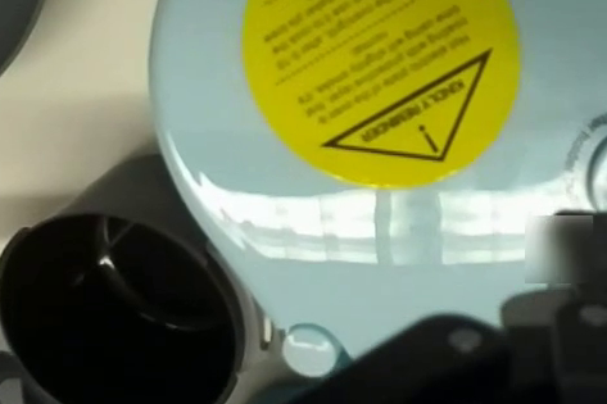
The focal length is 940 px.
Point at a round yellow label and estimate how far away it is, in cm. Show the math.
Location: (380, 40)
Edges: (243, 49), (517, 49)
Apparent size = 517 - 243 = 274 px
Actual size: about 6.3 cm
Depth = focal length * actual size / apparent size = 940 * 6.3 / 274 = 21.6 cm
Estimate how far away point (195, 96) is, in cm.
22.5
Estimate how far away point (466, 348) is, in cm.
11.8
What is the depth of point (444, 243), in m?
0.225
